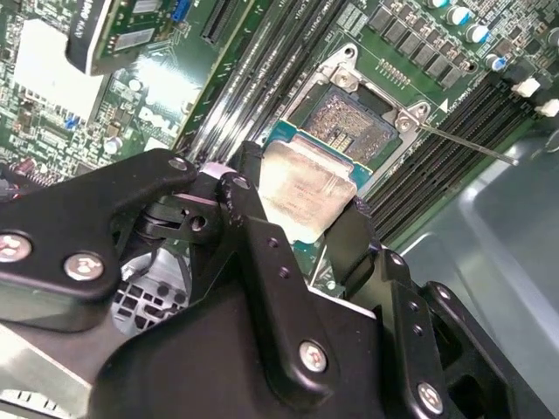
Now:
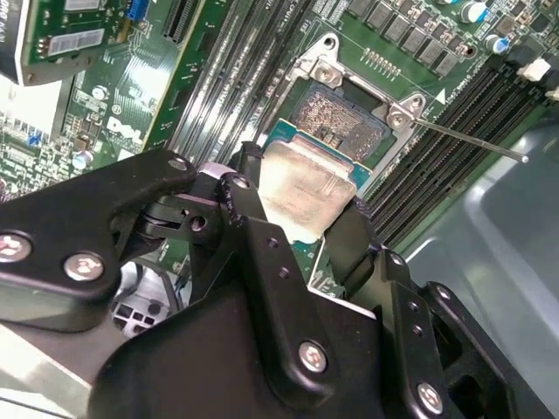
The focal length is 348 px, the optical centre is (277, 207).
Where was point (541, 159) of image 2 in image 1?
[528, 165]
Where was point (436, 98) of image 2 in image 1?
[439, 106]
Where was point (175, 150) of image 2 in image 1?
[201, 141]
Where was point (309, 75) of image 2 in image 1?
[329, 80]
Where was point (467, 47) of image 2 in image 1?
[469, 63]
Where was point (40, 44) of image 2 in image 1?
[111, 41]
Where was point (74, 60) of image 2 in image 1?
[126, 55]
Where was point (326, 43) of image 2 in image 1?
[346, 52]
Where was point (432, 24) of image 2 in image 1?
[441, 42]
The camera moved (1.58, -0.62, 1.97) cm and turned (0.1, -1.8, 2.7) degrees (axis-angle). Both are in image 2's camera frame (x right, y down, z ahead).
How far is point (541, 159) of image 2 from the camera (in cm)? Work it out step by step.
In image 1: (528, 165)
Lens distortion: small
Without the rotation = (528, 165) rotated by (-0.1, 1.8, -2.7) degrees = (543, 152)
Parallax in y = 152 − 159 = -7 px, too small to triangulate
Depth by eye ≈ 18.0 cm
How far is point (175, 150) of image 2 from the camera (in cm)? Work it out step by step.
In image 1: (201, 141)
Lens distortion: small
Without the rotation = (201, 141) rotated by (-0.1, 1.8, -2.7) degrees = (209, 145)
Parallax in x = 209 − 175 = 34 px
Pixels from centre = 209 − 277 = -68 px
Depth = (focal length × move right − pixels from centre × move ahead) ÷ parallax = (348 × 1.58 − (-68) × 1.97) ÷ 34 = (549.84 − (-133.96)) ÷ 34 = 683.8 ÷ 34 = 20.1 cm
